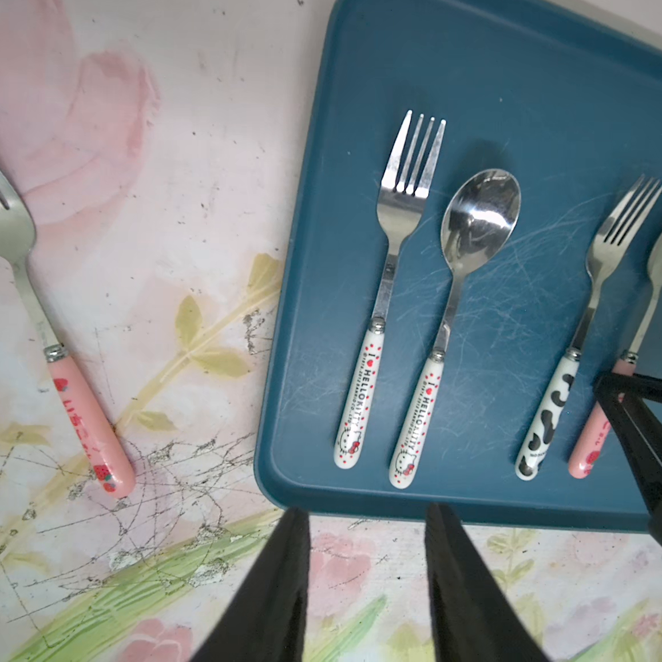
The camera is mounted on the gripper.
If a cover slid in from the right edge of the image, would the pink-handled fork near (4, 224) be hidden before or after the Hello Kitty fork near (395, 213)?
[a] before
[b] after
[b]
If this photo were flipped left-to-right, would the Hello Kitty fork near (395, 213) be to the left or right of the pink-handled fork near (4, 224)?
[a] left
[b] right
[a]
